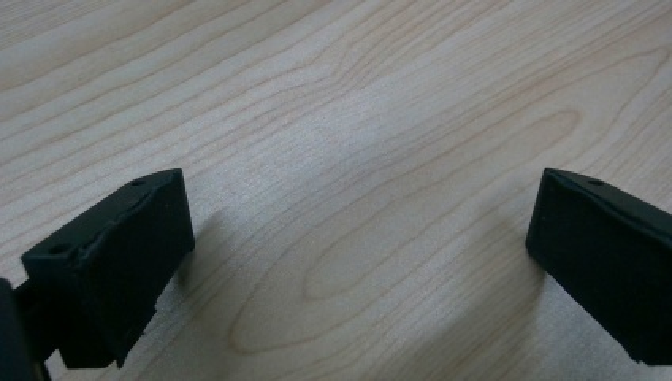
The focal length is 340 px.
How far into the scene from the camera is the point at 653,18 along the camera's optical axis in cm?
12.9

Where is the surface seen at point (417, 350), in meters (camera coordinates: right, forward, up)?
(0.021, 0.085, -0.040)

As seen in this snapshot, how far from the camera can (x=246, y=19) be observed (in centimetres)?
12.7

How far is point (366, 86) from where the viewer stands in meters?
0.116

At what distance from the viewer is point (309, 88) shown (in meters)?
0.115

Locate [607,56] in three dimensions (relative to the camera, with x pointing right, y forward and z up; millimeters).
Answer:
(98, 122, 48)

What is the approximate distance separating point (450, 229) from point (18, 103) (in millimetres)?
143

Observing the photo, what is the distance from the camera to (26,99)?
112 mm

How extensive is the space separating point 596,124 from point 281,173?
10.3cm

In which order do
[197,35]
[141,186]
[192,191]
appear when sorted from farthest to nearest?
1. [197,35]
2. [192,191]
3. [141,186]

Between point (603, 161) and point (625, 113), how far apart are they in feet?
0.072

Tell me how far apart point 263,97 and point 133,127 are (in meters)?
0.042

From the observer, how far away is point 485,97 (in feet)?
0.375

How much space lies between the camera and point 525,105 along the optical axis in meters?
0.113

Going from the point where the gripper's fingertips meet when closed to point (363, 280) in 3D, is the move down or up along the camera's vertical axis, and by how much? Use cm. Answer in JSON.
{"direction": "down", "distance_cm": 1.7}

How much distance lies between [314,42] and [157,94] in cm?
5.7

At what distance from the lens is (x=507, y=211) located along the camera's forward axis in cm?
9.9

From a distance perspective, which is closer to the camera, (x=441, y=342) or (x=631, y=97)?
(x=441, y=342)

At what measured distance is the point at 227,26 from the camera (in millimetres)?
125

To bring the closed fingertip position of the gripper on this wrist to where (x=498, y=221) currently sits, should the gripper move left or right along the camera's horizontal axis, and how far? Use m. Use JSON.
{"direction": "right", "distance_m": 0.036}

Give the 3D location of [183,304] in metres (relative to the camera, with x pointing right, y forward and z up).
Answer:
(-0.039, 0.089, -0.030)

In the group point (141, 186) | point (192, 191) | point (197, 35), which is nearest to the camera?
point (141, 186)

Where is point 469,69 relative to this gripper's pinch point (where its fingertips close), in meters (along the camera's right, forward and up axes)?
(0.037, 0.007, 0.049)

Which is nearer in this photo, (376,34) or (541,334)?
(541,334)

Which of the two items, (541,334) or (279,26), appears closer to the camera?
(541,334)

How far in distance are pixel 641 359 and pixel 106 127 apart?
145 millimetres

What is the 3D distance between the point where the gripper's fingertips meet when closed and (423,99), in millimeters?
41
